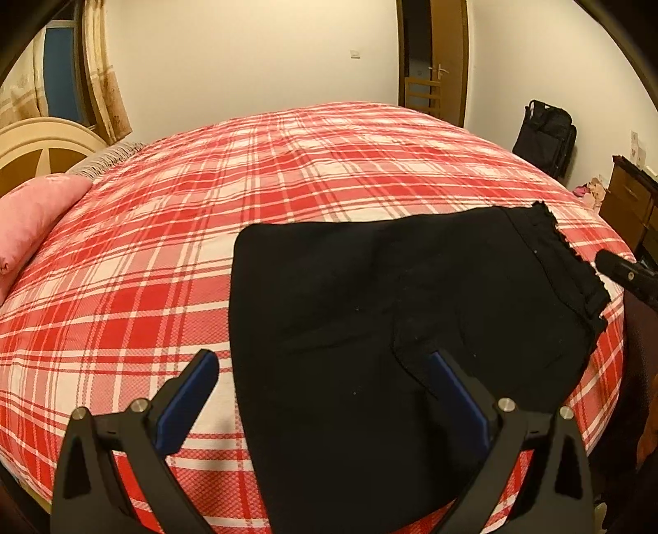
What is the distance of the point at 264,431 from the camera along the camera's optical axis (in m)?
0.12

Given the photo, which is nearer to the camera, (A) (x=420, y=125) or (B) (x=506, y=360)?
(B) (x=506, y=360)

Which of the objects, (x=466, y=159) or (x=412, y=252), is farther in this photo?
(x=466, y=159)

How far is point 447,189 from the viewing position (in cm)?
32.4

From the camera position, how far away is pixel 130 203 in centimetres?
38.8

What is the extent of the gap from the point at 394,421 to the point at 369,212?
22.1 cm

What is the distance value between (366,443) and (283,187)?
336mm

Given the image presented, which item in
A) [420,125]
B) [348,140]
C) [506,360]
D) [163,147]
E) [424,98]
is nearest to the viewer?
[506,360]

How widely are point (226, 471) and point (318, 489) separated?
5.5 centimetres

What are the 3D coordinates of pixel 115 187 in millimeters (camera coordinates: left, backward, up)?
(599, -511, 271)

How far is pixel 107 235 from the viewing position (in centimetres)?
30.2

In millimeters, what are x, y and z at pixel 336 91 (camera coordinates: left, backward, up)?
(-129, -1754, 1653)

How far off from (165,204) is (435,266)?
407 millimetres

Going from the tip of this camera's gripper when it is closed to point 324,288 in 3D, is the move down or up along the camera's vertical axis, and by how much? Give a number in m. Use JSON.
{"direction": "up", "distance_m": 0.029}

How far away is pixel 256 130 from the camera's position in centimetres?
72.0

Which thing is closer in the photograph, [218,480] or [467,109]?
[218,480]

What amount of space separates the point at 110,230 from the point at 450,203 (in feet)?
1.75

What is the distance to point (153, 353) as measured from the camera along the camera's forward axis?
161mm

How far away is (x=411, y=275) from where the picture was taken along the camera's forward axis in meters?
0.18

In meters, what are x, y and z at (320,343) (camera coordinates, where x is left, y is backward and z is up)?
(0.000, -0.151, -0.039)

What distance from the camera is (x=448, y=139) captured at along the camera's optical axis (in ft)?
1.87

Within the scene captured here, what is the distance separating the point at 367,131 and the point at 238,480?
720 mm

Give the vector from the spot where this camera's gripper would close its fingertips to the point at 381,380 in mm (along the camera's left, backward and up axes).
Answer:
(-35, -3, -23)

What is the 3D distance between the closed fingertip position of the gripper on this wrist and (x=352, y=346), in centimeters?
2.8

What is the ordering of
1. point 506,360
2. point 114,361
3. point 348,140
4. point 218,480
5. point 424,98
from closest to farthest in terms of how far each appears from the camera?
1. point 218,480
2. point 506,360
3. point 114,361
4. point 348,140
5. point 424,98

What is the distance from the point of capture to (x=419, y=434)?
0.363 ft

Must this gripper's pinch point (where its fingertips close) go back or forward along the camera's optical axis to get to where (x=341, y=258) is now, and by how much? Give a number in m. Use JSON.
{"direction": "forward", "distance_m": 0.062}
